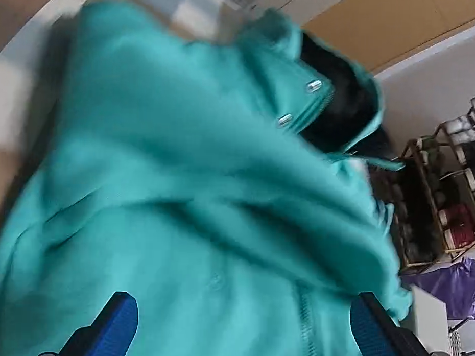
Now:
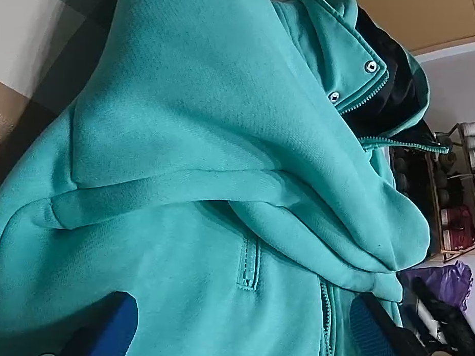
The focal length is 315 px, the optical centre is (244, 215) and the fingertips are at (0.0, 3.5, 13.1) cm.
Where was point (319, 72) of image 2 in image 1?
[268, 101]
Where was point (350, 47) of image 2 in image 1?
[289, 74]
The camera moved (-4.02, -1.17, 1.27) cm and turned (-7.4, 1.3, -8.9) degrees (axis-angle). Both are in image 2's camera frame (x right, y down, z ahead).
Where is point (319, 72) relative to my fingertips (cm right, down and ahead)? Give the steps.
Match in image 1: (268, 101)
Lens distortion: too large to triangulate
Depth by eye ≈ 26.1 cm
Right of the camera ≈ 6.9 cm
Down from the camera ≈ -13.1 cm
From the fingertips = (right, down, depth) − fingertips = (6.9, -13.1, 26.1) − (0.0, 3.5, 13.1) = (6.9, -16.6, 13.0) cm
Between the fingers? no
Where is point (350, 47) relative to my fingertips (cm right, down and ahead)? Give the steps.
Match in image 1: (289, 74)
Lens distortion: too large to triangulate
Depth by eye ≈ 24.8 cm
Right of the camera ≈ 9.8 cm
Down from the camera ≈ -15.5 cm
From the fingertips = (right, down, depth) − fingertips = (9.8, -15.5, 24.8) − (0.0, 3.5, 13.1) = (9.8, -19.0, 11.7) cm
Between the fingers? no
